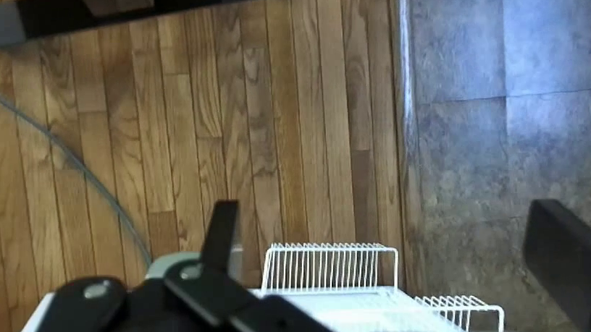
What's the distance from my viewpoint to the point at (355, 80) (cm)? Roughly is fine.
116 cm
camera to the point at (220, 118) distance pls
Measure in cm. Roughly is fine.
112 cm
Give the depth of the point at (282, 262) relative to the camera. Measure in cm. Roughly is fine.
115 cm
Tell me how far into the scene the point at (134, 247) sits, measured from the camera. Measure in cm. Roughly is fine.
113 cm
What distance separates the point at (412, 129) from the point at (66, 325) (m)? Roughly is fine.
1.11 m
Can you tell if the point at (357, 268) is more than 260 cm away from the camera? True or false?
False
